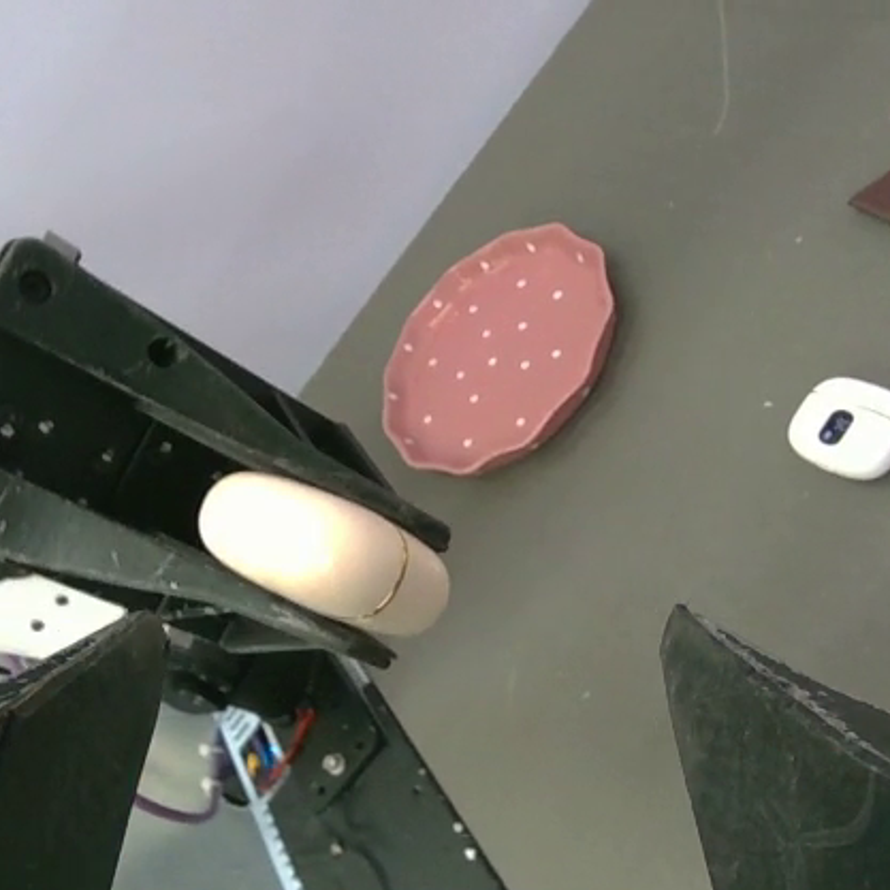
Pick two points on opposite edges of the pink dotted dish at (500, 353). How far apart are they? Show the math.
Actual size ≈ 19.5 cm
Edges: (412, 466), (588, 241)
Size in the image = √((588 − 412)² + (466 − 241)²) = 286 px
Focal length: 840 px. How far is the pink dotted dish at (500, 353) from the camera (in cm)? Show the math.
Distance from the camera = focal length × actual size / size in the image = 840 × 19.5 / 286 = 57.3 cm
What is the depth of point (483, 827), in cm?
46.3
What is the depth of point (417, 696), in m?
0.53
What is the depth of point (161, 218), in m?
0.69
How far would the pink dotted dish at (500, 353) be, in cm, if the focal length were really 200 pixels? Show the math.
Distance from the camera = focal length × actual size / size in the image = 200 × 19.5 / 286 = 13.6 cm
